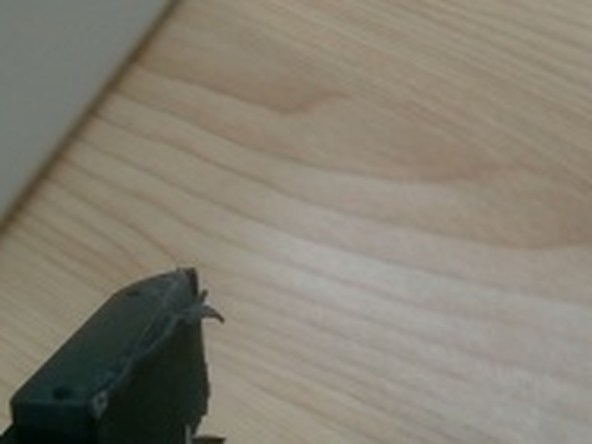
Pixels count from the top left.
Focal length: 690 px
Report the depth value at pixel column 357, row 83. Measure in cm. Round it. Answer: Roughly 20 cm from the viewpoint.
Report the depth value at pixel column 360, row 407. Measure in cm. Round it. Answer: Roughly 16 cm from the viewpoint.
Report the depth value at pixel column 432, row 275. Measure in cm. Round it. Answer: Roughly 17 cm from the viewpoint.
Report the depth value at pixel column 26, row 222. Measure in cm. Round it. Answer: Roughly 20 cm from the viewpoint.
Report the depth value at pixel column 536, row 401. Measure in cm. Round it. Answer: Roughly 16 cm from the viewpoint.
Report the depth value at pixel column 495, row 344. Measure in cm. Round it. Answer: Roughly 16 cm from the viewpoint.
